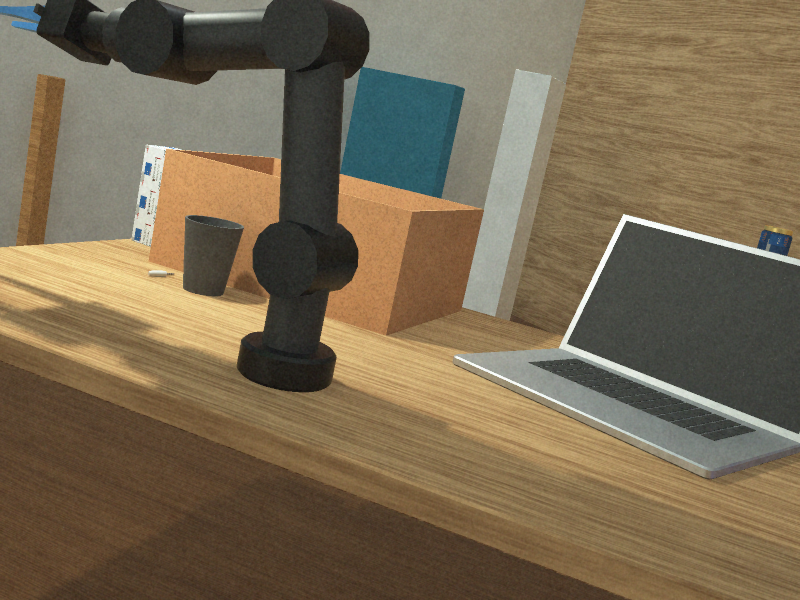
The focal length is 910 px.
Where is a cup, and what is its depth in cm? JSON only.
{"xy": [209, 253], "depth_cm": 120.1}
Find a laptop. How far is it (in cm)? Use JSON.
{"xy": [675, 351], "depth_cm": 120.3}
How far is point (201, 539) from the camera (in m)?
1.999
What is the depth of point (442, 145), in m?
4.122
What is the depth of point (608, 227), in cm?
475.1
